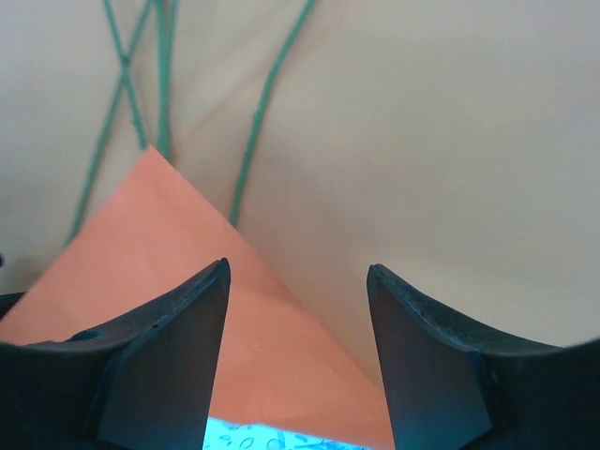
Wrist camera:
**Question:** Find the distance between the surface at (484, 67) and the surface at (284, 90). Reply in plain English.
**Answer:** The distance of the surface at (484, 67) from the surface at (284, 90) is about 13.6 centimetres.

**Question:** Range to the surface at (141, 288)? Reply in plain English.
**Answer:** Measured from the camera, the surface at (141, 288) is 23.8 centimetres away.

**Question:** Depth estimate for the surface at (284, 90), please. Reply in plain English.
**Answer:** From where the picture was taken, the surface at (284, 90) is about 26.2 centimetres away.

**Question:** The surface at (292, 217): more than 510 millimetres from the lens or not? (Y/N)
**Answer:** N

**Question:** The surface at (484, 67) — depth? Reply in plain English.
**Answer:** Relative to the camera, the surface at (484, 67) sits at a depth of 24.5 centimetres.

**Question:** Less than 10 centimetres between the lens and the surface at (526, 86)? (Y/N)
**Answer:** N

